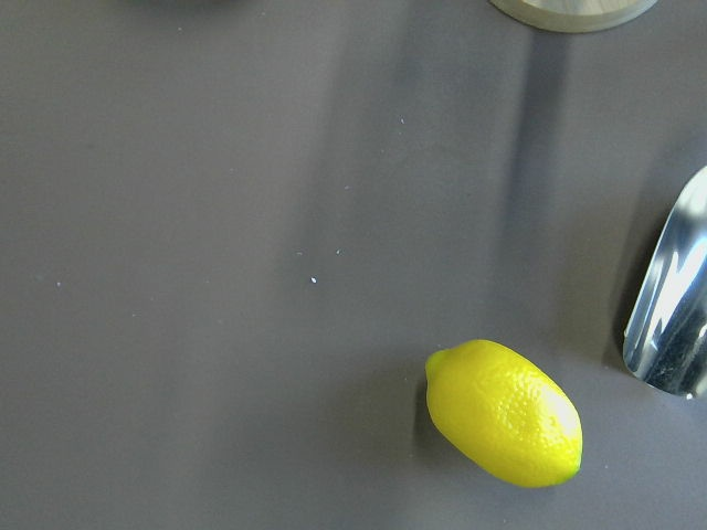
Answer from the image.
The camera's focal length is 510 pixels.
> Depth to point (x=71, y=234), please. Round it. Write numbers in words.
Thirty-four centimetres
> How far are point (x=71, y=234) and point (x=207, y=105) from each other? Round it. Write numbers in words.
Thirteen centimetres
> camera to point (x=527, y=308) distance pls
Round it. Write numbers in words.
Thirty-two centimetres
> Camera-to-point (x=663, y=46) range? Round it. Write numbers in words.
Thirty-four centimetres
